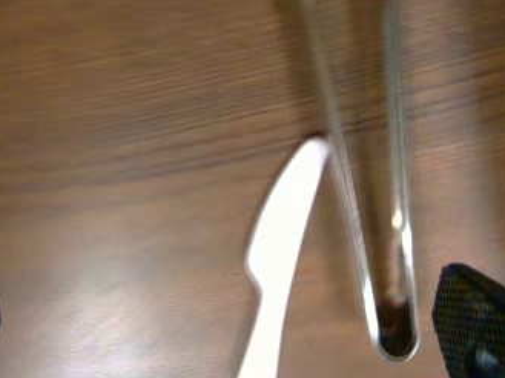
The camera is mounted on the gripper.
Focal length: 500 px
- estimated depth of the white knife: 24.2 cm
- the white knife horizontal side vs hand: Right
